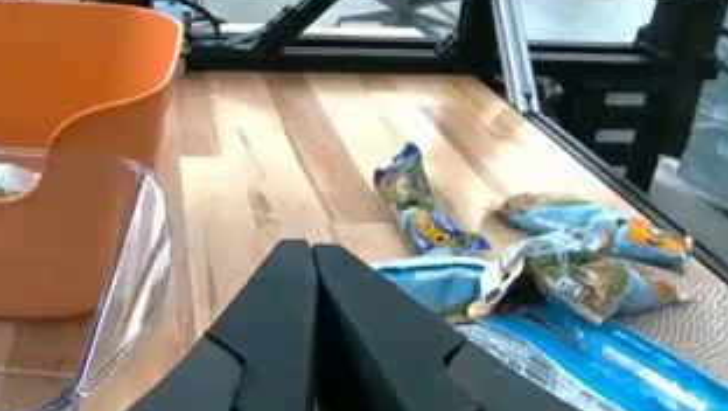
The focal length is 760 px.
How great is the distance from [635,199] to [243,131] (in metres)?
0.294

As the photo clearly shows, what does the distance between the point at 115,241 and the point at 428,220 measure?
0.195m

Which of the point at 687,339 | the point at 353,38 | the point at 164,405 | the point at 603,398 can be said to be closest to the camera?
the point at 164,405

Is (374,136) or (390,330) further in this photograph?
(374,136)

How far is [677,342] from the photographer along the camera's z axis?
0.394m

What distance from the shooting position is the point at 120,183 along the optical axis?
0.339 meters

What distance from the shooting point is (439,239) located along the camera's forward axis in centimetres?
45.8

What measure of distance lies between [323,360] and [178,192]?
16.82 inches

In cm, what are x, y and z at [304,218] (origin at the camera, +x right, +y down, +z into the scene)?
(-4.0, 0.8, 48.4)

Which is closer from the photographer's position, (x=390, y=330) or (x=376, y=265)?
(x=390, y=330)

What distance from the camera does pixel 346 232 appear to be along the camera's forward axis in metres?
0.476

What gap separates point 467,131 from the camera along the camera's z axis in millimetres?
657

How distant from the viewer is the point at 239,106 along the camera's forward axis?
0.655 metres

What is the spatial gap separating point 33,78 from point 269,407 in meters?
0.479

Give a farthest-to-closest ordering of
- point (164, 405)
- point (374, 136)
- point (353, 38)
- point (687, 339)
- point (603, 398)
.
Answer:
point (353, 38) → point (374, 136) → point (687, 339) → point (603, 398) → point (164, 405)

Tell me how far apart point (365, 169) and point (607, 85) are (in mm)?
342

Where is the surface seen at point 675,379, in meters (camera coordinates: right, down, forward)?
(0.124, 0.070, 0.333)

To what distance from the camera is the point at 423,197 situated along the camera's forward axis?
0.497 m

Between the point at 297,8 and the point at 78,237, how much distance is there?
0.444 metres

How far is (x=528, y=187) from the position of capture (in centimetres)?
57.0

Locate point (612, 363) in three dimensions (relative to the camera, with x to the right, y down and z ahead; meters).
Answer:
(0.101, 0.065, 0.336)

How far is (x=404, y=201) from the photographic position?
49.4 cm

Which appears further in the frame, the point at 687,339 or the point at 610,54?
the point at 610,54
